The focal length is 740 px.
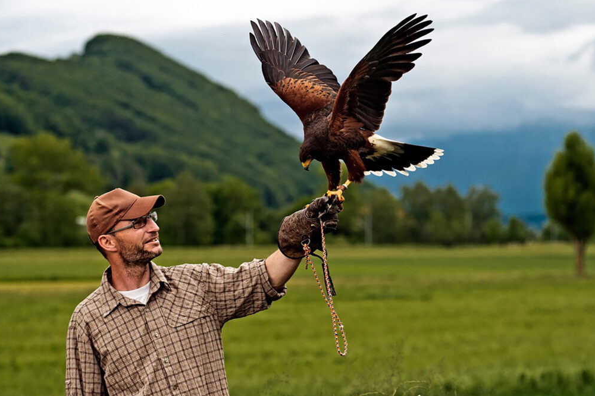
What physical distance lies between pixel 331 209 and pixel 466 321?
25.0 meters

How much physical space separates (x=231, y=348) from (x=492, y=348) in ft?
25.4

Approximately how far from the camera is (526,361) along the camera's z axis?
19293 mm

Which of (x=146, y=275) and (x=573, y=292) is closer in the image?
(x=146, y=275)

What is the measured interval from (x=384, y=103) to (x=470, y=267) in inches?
2370

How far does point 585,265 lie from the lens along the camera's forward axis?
6582cm

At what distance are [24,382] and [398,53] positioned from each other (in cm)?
1502

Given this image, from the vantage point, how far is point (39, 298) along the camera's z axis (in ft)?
111

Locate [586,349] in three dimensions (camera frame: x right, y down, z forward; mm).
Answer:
(8497, 4454, 21373)

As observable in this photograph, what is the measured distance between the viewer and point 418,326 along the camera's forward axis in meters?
26.2

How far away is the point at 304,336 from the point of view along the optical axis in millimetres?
24055

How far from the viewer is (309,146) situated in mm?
3717

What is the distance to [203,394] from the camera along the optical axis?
4270mm

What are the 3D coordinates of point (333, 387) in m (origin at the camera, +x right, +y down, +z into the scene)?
(0.74, 3.91, 15.09)

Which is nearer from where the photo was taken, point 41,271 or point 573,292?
point 573,292

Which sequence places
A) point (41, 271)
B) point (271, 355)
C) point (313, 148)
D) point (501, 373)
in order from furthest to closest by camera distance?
point (41, 271) → point (271, 355) → point (501, 373) → point (313, 148)

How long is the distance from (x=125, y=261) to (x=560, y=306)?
101ft

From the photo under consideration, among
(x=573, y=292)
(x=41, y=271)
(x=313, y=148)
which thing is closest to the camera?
(x=313, y=148)

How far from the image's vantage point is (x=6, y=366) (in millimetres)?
18527

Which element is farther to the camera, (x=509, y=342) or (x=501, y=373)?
(x=509, y=342)

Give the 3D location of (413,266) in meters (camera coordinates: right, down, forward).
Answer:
(10.12, 5.98, 63.76)

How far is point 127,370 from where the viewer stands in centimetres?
428

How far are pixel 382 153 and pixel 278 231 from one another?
0.73 meters
